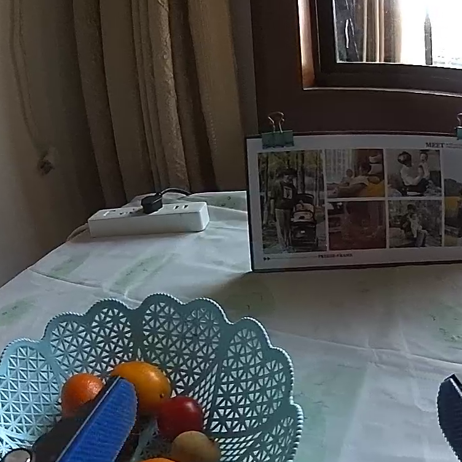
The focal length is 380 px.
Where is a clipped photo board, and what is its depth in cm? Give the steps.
Position in the image: (330, 199)
Endpoints: (373, 134), (379, 264)
Apparent span = √((379 - 373)² + (264 - 134)²) = 130 px
True span ≈ 14.0 cm
Depth = focal length · true span / apparent span = 380 · 14.0 / 130 = 40.9 cm
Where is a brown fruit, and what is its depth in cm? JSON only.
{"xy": [193, 449], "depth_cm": 18.8}
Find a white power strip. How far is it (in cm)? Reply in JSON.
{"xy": [180, 215], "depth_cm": 50.6}
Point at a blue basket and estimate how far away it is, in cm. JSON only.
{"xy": [214, 360], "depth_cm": 24.9}
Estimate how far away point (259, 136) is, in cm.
37.4
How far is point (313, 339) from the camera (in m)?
0.305
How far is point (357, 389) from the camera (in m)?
0.254
